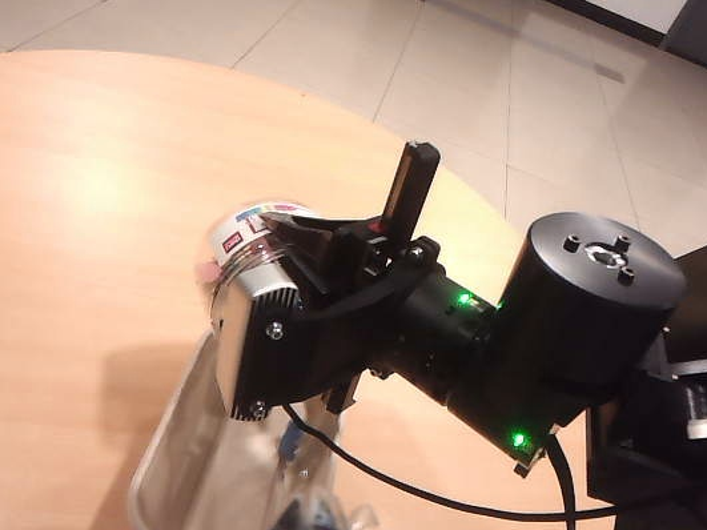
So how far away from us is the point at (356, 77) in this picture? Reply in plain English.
Approximately 2.65m.
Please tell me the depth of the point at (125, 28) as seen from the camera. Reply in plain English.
Roughly 2.34m.
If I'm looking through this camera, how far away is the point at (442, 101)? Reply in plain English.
The point at (442, 101) sits about 2.73m away.
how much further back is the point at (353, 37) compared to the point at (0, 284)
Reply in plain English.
Something like 2.47m.
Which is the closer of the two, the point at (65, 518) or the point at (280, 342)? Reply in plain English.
The point at (280, 342).
